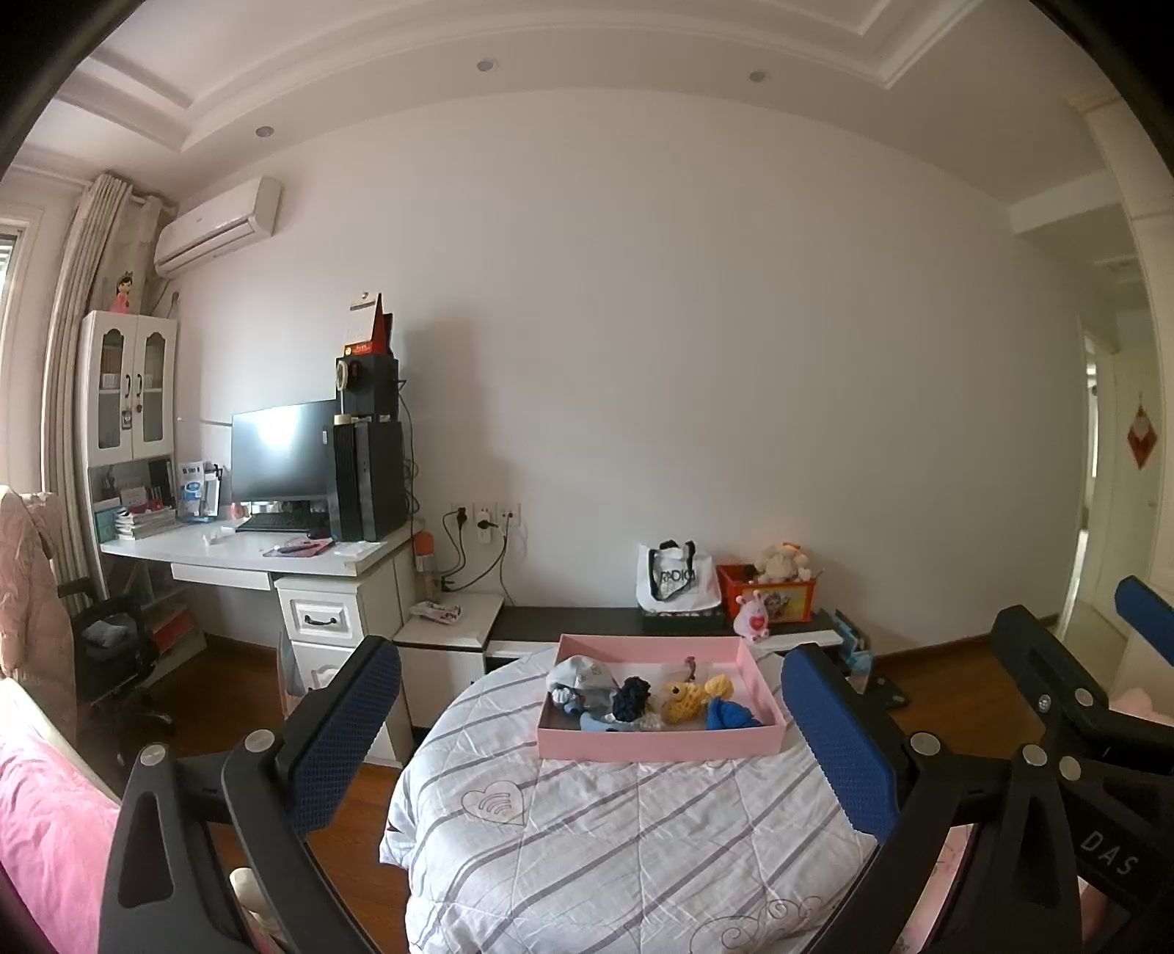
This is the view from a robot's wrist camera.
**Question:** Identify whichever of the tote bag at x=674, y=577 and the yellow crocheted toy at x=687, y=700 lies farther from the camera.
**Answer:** I think the tote bag.

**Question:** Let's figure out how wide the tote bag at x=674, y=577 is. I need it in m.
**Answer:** I'd say 0.290m.

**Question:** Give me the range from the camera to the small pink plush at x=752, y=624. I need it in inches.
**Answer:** It's roughly 59.0in from the lens.

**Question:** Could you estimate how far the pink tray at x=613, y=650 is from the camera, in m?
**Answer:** Looks like 0.735m.

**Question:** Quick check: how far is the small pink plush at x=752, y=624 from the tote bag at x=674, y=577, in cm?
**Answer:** Around 32.7cm, point to point.

